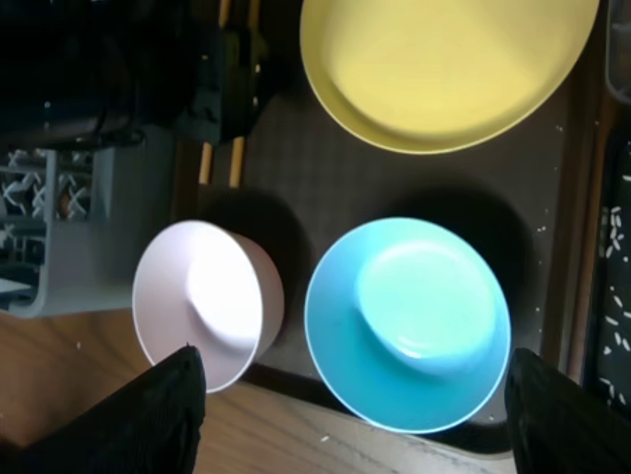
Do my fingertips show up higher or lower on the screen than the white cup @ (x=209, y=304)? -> lower
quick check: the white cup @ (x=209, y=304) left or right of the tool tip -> left
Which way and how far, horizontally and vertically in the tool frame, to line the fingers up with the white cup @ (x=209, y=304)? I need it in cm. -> left 11.5, down 14.2
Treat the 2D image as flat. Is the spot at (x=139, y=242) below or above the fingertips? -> above
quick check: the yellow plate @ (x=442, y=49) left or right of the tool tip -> right
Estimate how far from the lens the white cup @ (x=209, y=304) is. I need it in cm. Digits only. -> 36.5
